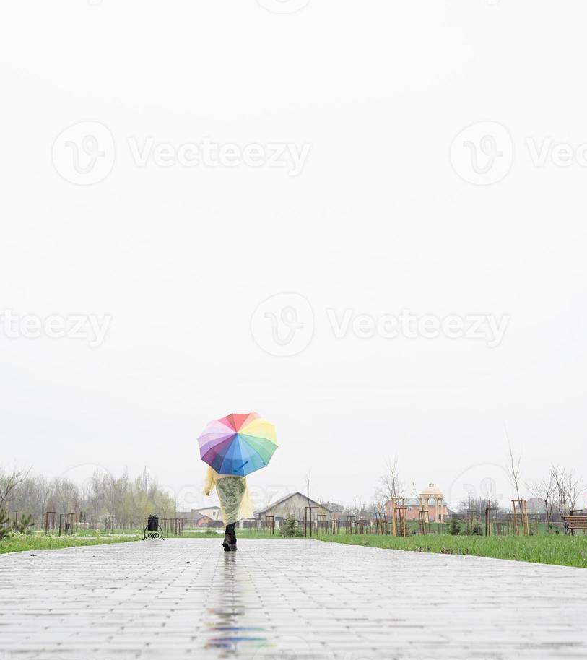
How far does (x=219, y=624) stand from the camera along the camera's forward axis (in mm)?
4673

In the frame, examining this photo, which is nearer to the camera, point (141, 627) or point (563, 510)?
point (141, 627)

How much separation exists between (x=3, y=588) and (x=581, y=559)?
775cm

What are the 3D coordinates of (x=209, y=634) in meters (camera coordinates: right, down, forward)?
(-0.49, 1.78, 4.27)

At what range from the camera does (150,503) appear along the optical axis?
69831mm

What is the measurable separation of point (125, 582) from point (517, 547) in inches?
346

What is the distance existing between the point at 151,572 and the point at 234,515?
298 cm

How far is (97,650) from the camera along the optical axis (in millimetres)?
3816

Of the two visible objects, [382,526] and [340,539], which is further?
[382,526]

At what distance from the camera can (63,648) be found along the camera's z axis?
12.7 feet

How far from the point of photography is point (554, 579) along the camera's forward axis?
777cm

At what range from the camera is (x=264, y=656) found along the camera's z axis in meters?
3.63

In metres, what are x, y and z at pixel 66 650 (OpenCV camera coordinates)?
(-1.19, 1.67, 3.82)

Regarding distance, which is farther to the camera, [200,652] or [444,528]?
[444,528]

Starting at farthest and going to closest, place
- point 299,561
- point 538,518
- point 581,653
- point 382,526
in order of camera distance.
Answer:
point 538,518
point 382,526
point 299,561
point 581,653

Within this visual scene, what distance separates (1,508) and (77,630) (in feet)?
73.9

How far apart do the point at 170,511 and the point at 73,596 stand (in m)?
69.3

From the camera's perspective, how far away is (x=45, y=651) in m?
3.79

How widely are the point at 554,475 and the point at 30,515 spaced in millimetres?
23878

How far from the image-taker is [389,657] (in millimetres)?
3613

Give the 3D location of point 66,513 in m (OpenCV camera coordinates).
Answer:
(-10.99, 8.92, 35.53)

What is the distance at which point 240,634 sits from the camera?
14.0ft

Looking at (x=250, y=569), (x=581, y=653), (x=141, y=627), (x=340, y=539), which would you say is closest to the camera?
(x=581, y=653)
